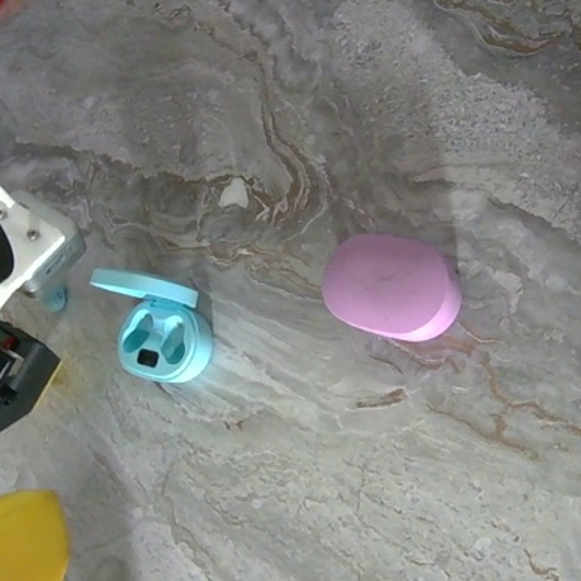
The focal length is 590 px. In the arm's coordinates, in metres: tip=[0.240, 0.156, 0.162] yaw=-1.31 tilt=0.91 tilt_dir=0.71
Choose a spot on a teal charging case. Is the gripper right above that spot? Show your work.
Teal charging case: at (164, 340)
Going straight down, the gripper lands at: (551, 505)
Error right in the picture ≈ -0.182 m
Error up in the picture ≈ 0.084 m
Picture right, in the arm's axes = (cos(yaw), sin(yaw)) = (cos(-1.31), sin(-1.31)) = (0.258, -0.966)
Picture up, in the arm's axes = (-sin(yaw), cos(yaw)) = (0.966, 0.258)
Move = error right × picture right + error up × picture up = -0.182 × (0.258, -0.966) + 0.084 × (0.966, 0.258) = (0.034, 0.197) m
New position = tip + move = (0.240, 0.156) + (0.034, 0.197) = (0.274, 0.353) m
Length of the move = √(0.034² + 0.197²) = 0.200 m
Lined up (within 0.02 m)? 0.200 ≥ 0.02, so no
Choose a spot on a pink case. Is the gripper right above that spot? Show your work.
Pink case: at (389, 285)
Going straight down, the gripper lands at: (551, 505)
Error right in the picture ≈ -0.048 m
Error up in the picture ≈ 0.085 m
Picture right, in the arm's axes = (cos(yaw), sin(yaw)) = (cos(-1.31), sin(-1.31)) = (0.258, -0.966)
Picture up, in the arm's axes = (-sin(yaw), cos(yaw)) = (0.966, 0.258)
Move = error right × picture right + error up × picture up = -0.048 × (0.258, -0.966) + 0.085 × (0.966, 0.258) = (0.070, 0.068) m
New position = tip + move = (0.240, 0.156) + (0.070, 0.068) = (0.310, 0.224) m
Length of the move = √(0.070² + 0.068²) = 0.098 m
Lined up (within 0.02 m)? 0.098 ≥ 0.02, so no
